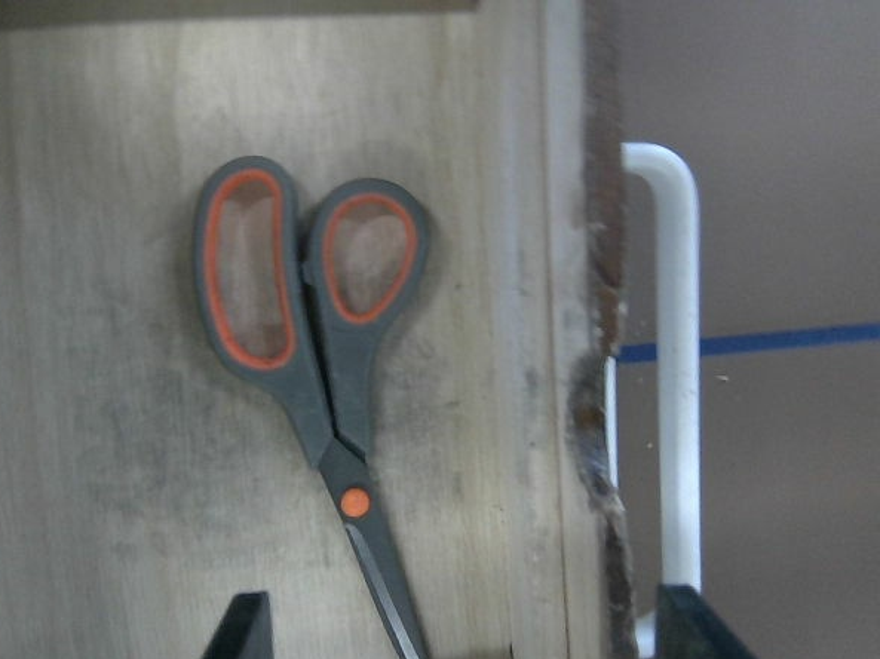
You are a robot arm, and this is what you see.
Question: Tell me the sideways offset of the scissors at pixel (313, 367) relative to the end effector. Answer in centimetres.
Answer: 4.4 centimetres left.

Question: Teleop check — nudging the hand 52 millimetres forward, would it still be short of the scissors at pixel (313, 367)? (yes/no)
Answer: Yes.

